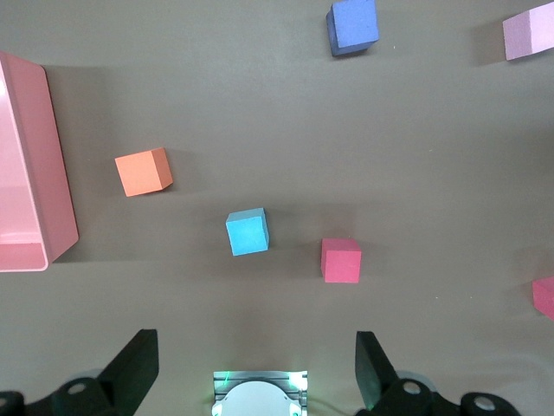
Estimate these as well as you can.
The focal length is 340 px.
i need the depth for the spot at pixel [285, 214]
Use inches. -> About 23.7 inches from the camera.
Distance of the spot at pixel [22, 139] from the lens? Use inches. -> About 18.5 inches from the camera.
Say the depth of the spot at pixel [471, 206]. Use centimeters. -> Looks like 60.2 centimeters.
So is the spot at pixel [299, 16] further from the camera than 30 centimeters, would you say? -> Yes
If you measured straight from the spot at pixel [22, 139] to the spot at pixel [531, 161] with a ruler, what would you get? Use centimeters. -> Just about 81.1 centimeters.
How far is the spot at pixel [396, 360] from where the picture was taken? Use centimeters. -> That's 68.7 centimeters.
